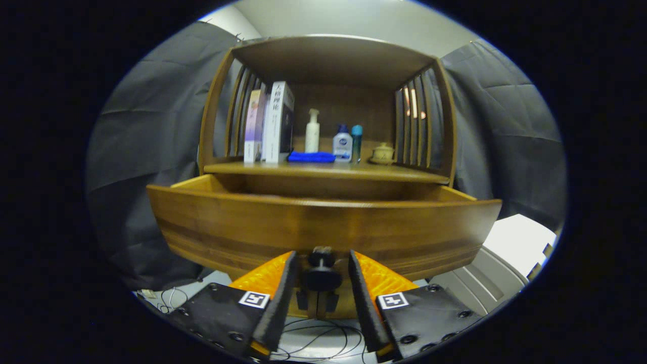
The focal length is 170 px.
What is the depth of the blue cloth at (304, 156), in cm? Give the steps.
True size ≈ 13.5 cm
Endpoints: (288, 156), (334, 157)
Apparent size = √((334 - 288)² + (157 - 156)²) = 46 px
Depth = focal length · true size / apparent size = 170 · 13.5 / 46 = 49.9 cm
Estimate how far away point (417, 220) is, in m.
0.139
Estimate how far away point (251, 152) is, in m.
0.408
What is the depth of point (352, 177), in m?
0.292
